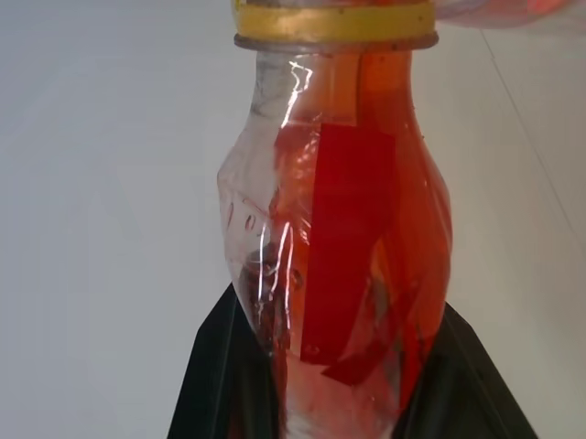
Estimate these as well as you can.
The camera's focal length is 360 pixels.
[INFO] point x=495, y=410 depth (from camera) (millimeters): 60
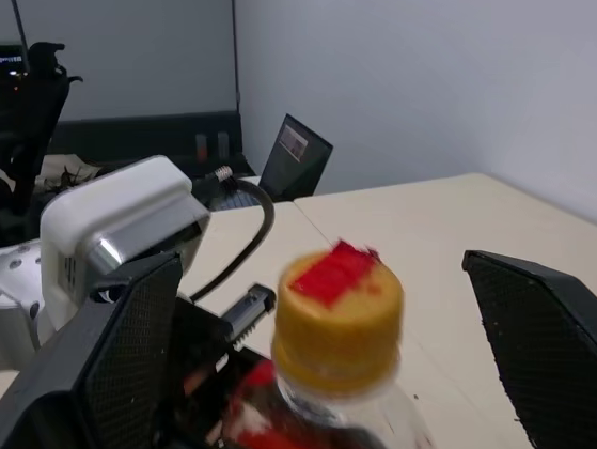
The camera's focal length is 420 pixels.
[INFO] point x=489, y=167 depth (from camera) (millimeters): 815
